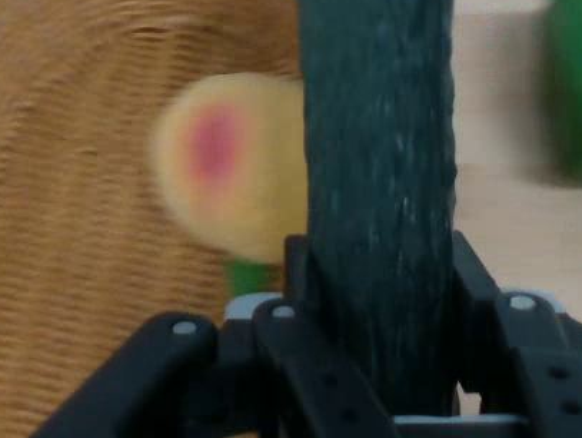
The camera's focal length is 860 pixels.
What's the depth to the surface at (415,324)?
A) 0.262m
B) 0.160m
B
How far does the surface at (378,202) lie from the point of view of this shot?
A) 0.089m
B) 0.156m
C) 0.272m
B
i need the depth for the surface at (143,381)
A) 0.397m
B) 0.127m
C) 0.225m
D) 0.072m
B
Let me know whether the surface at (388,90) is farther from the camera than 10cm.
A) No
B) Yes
B
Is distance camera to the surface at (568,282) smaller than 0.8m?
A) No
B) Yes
B
